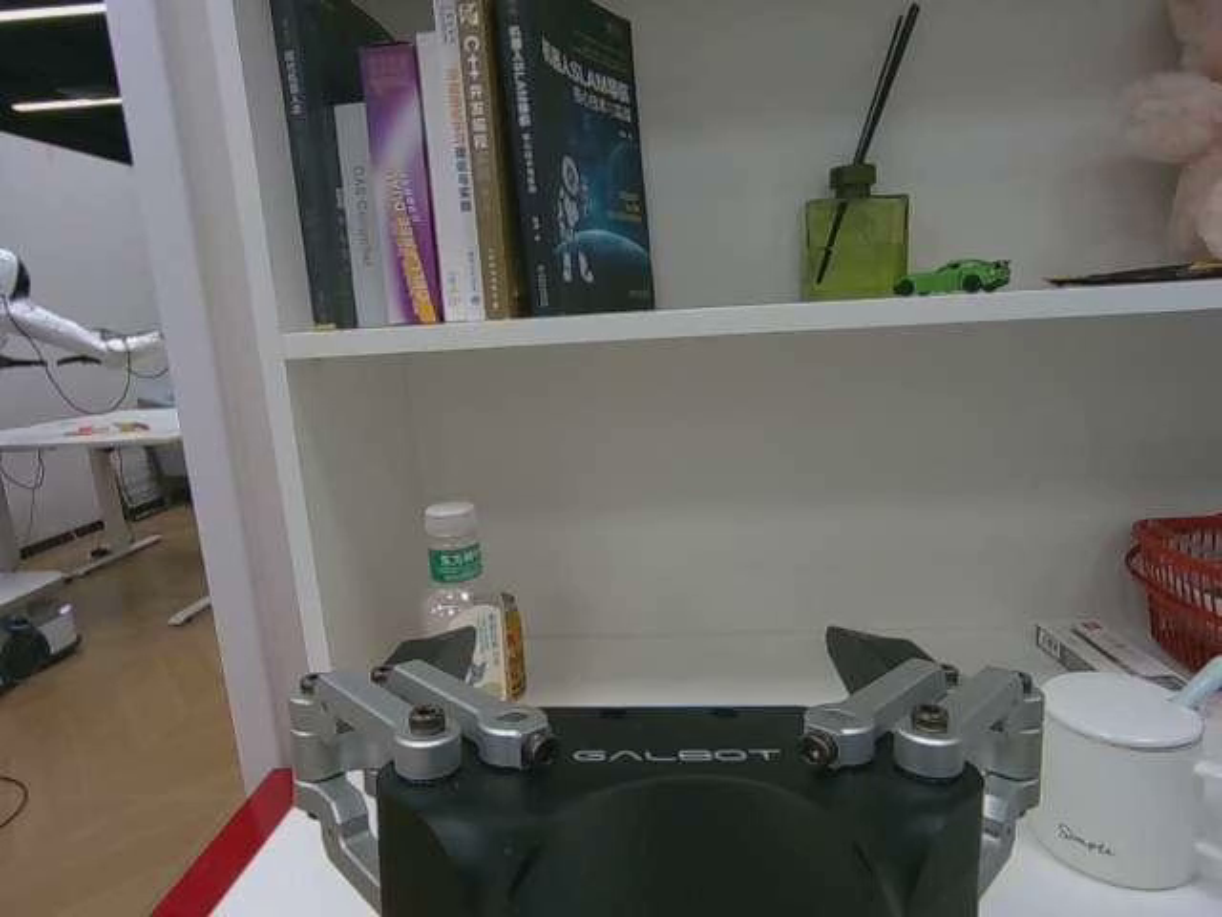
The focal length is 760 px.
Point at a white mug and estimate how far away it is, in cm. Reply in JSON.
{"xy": [1121, 797], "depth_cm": 40.9}
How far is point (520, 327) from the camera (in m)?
0.49
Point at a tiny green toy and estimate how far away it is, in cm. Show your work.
Position in the image: (969, 276)
Endpoints: (901, 280), (1008, 274)
Size in pixels = sqrt((1008 - 901)^2 + (280 - 274)^2) = 107 px
Physical size ≈ 6.6 cm
Distance from the camera = focal length * physical size / size in pixels = 760 * 6.6 / 107 = 46.9 cm
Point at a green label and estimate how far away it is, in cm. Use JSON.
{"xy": [461, 568], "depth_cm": 55.6}
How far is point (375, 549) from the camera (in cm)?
64.0
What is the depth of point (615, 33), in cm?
61.9
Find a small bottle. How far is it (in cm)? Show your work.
Position in the image: (860, 258)
Endpoints: (806, 232), (907, 232)
Size in pixels = 907 - 806 = 101 px
Physical size ≈ 8.5 cm
Distance from the camera = focal length * physical size / size in pixels = 760 * 8.5 / 101 = 64.0 cm
